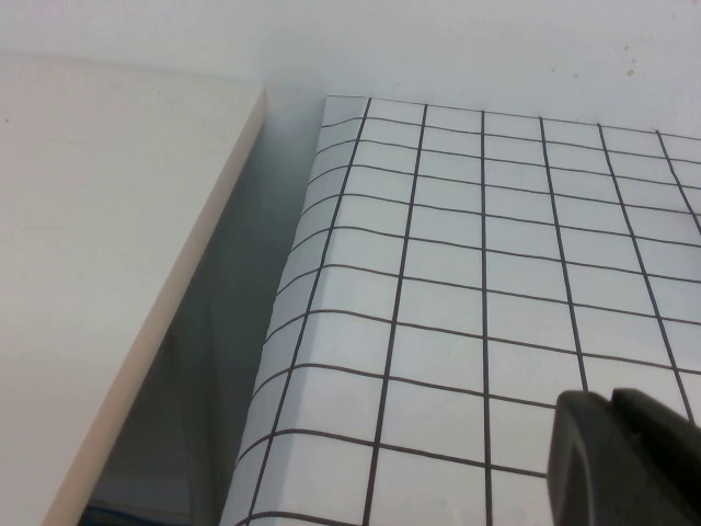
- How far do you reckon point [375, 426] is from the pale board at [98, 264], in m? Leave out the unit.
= 0.195
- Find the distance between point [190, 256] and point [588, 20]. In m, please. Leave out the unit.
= 0.368
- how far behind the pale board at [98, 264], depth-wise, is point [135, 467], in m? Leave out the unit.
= 0.452
